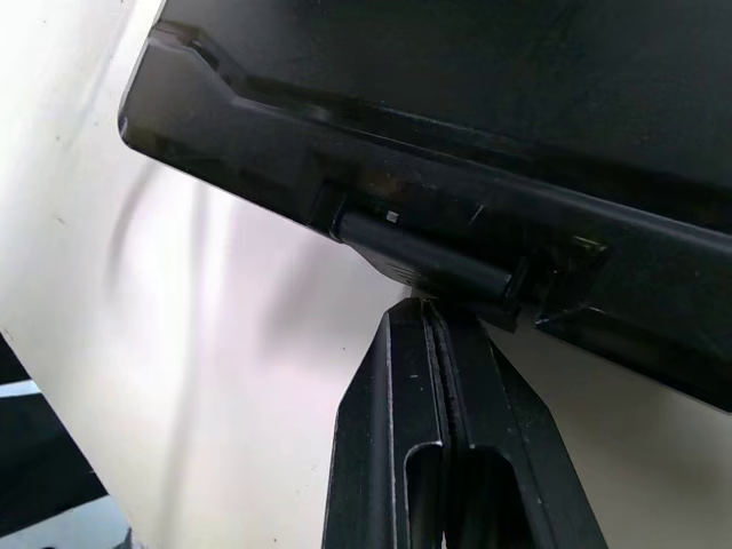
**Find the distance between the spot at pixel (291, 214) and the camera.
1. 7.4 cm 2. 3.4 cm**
1. 7.4 cm

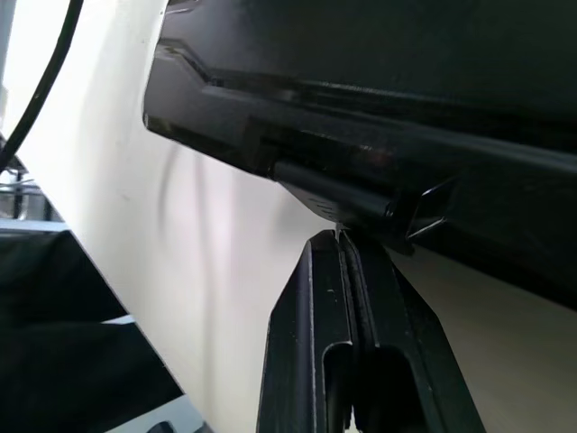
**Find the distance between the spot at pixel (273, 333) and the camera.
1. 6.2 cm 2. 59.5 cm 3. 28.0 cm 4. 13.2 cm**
1. 6.2 cm

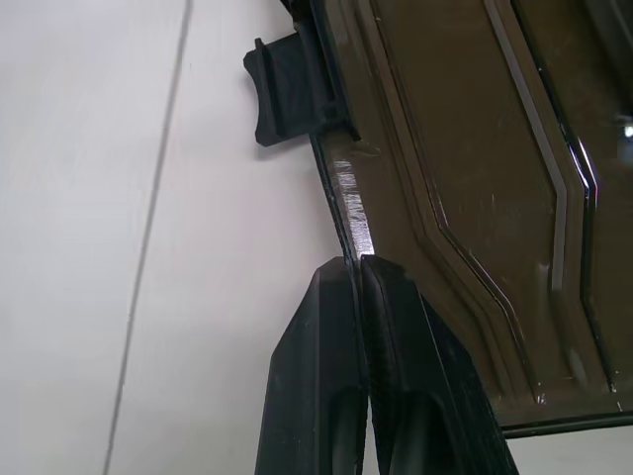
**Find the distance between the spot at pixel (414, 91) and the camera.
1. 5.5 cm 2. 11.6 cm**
2. 11.6 cm

